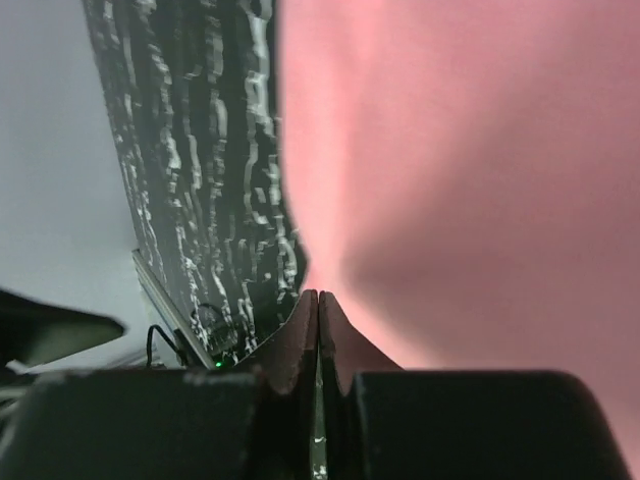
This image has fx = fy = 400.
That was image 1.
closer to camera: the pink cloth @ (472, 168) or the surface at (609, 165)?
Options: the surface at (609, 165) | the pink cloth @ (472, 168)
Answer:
the surface at (609, 165)
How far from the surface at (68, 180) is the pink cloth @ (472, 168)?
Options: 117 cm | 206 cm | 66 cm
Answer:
66 cm
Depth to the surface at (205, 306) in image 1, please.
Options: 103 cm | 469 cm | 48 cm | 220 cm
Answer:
48 cm
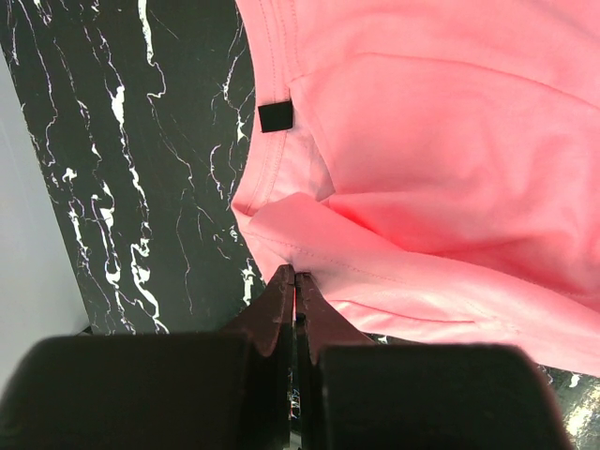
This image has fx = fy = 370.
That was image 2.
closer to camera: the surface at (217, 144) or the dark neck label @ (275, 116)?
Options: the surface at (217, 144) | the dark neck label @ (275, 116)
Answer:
the dark neck label @ (275, 116)
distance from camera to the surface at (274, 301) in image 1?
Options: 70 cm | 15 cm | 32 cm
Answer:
32 cm
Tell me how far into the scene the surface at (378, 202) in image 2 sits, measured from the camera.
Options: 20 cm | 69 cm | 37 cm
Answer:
20 cm
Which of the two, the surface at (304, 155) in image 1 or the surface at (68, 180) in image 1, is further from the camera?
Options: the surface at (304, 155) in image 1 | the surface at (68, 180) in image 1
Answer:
the surface at (68, 180) in image 1
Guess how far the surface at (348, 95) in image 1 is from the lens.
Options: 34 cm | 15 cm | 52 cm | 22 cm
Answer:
15 cm
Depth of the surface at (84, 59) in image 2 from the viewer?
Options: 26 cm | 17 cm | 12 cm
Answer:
26 cm
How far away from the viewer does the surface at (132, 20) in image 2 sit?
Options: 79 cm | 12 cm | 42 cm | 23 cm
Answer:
23 cm
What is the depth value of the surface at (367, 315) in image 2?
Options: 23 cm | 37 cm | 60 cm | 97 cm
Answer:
23 cm
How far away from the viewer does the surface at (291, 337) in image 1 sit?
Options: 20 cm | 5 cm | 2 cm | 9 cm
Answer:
9 cm
